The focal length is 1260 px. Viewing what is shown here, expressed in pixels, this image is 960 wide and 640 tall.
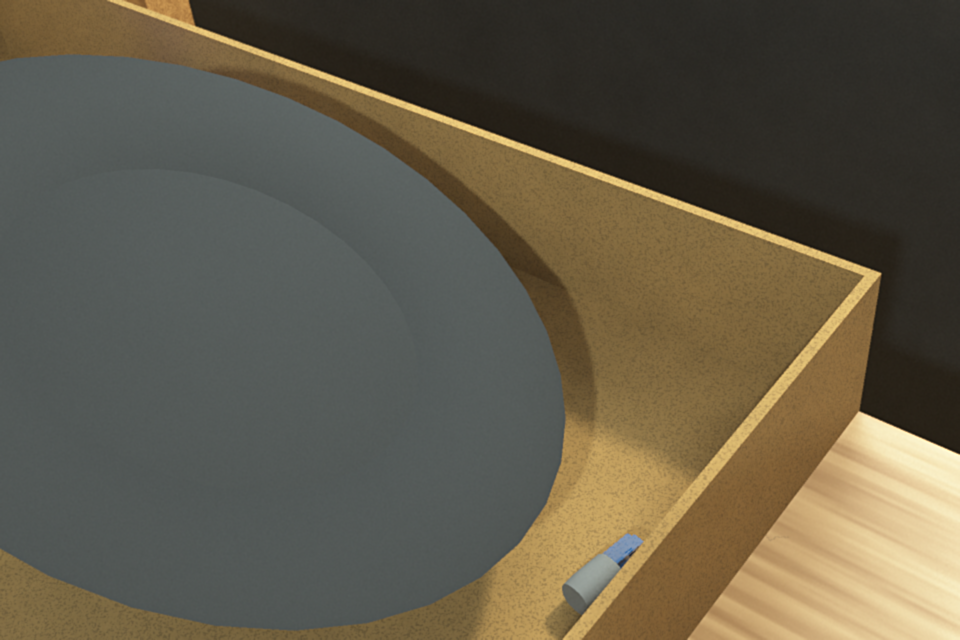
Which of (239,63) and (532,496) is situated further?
(239,63)

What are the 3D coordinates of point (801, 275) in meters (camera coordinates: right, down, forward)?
(0.128, -0.018, 0.501)

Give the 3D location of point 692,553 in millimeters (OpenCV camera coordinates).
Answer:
(71, 78, 423)

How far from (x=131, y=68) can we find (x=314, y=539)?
22.8 centimetres

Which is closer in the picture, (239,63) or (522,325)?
(522,325)

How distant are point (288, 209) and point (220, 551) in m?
0.178

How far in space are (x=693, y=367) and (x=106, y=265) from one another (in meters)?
0.254

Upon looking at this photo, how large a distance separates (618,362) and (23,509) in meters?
0.284

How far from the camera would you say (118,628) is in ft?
1.558

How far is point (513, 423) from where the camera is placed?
0.465m

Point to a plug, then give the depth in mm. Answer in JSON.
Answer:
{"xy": [598, 573], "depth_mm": 458}

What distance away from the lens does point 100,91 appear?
49.6 centimetres

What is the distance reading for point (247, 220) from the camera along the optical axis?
493mm

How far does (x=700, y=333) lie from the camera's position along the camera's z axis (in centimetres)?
55.8

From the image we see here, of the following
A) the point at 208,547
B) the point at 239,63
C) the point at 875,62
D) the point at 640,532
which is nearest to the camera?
the point at 208,547

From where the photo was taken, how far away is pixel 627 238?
0.553 metres

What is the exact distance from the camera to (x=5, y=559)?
505 mm

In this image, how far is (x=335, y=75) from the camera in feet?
3.897
